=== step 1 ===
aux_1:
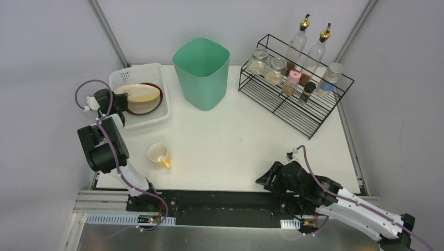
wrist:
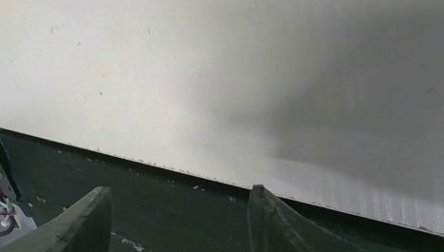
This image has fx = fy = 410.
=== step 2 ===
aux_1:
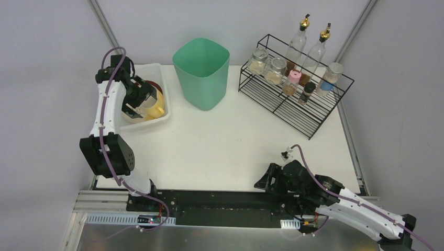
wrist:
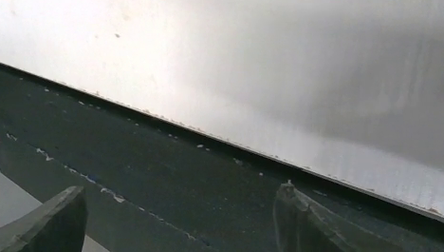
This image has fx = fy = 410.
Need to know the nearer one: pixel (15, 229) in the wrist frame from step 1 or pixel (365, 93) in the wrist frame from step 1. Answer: Pixel (365, 93) in the wrist frame from step 1.
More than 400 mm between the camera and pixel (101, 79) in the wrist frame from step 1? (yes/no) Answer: No.
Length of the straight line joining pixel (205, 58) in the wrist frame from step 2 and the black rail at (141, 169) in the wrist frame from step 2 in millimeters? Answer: 96 mm.
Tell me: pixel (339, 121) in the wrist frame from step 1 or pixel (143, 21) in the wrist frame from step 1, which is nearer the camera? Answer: Pixel (339, 121) in the wrist frame from step 1.
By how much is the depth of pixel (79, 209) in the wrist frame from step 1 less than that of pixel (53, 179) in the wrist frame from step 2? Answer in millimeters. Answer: 229 mm.
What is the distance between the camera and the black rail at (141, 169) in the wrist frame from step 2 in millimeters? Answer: 252 mm.
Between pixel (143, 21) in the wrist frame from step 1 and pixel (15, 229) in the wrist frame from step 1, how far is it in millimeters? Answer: 442 mm.
